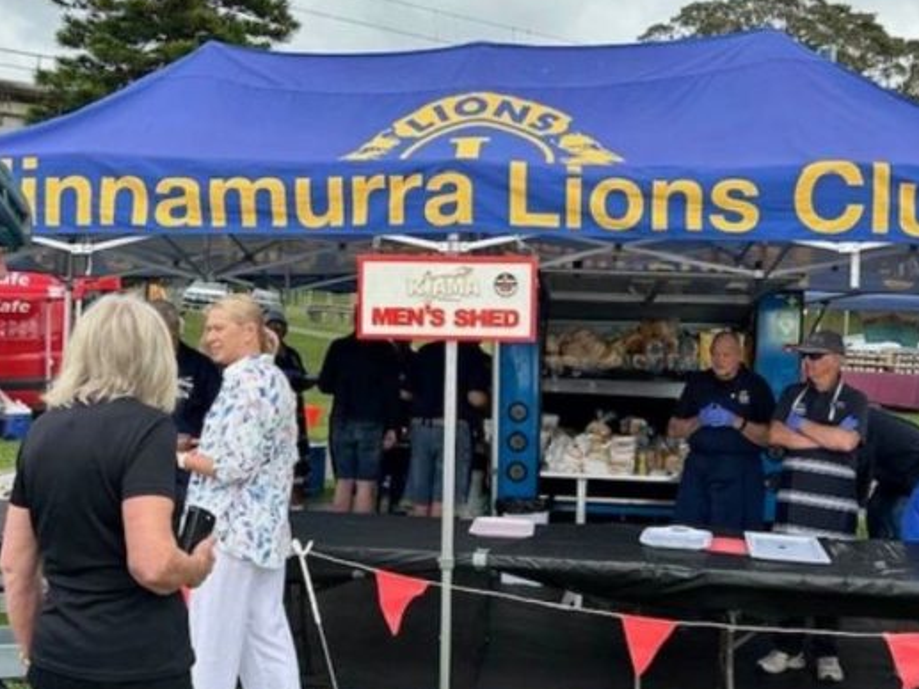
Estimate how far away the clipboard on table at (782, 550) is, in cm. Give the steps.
Opposite edges: (745, 545), (827, 552)
Actual size ≈ 33.8 cm
Apparent size = √((827 - 745)² + (552 - 545)²) = 82 px
Focal length ≈ 1070 px
Distance = focal length × actual size / apparent size = 1070 × 33.8 / 82 = 441.0 cm
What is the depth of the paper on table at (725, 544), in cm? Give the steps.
Opposite edges: (708, 546), (747, 549)
Actual size ≈ 16.4 cm
Apparent size = √((747 - 708)² + (549 - 546)²) = 39 px
Distance = focal length × actual size / apparent size = 1070 × 16.4 / 39 = 449.9 cm
